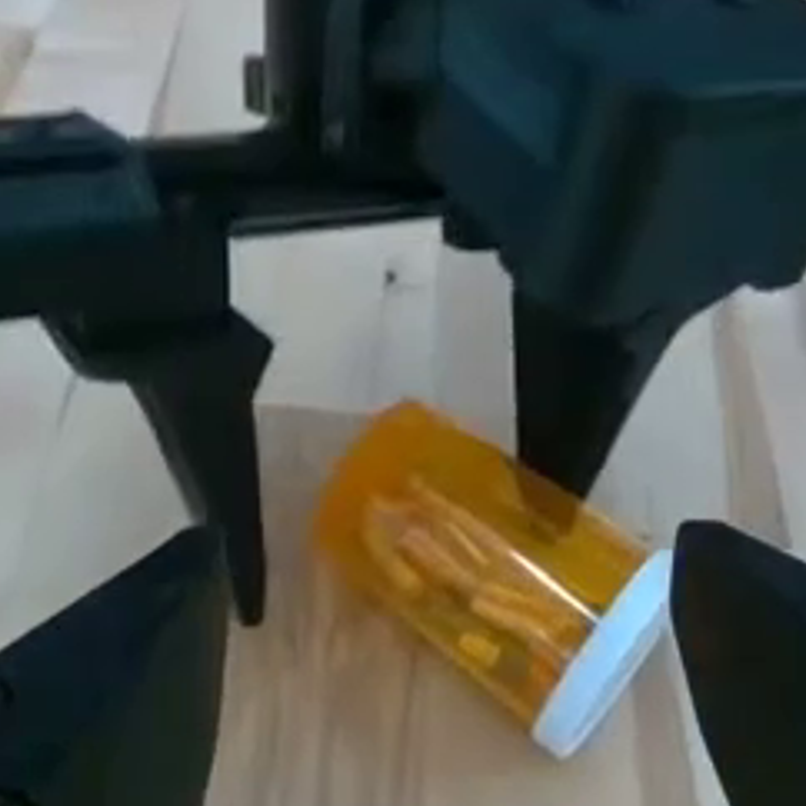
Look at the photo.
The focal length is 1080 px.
Can I get the width of the bottle at (514, 577)?
4.2 centimeters
Sanity check: how long is the bottle at (514, 577) really?
7.2 centimeters
What's the z-distance of the white cap at (631, 624) from the camera?
20.2 centimeters
